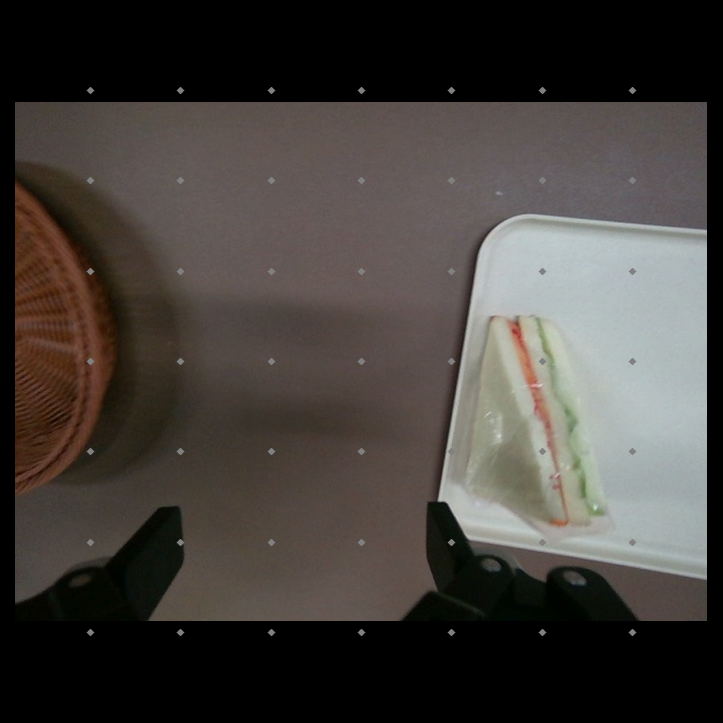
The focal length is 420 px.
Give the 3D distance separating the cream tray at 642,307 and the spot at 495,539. 22.3 centimeters
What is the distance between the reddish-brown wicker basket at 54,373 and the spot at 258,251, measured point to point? 21.8 centimeters
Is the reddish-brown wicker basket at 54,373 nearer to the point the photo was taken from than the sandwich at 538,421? Nope
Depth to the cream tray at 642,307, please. 30.8 centimeters
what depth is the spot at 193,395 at 37.7 centimeters
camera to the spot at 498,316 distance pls 32.4 centimeters
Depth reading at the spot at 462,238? 31.6 centimeters
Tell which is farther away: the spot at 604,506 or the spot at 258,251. The spot at 258,251
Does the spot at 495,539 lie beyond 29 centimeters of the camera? Yep
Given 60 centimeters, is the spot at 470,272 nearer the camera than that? Yep
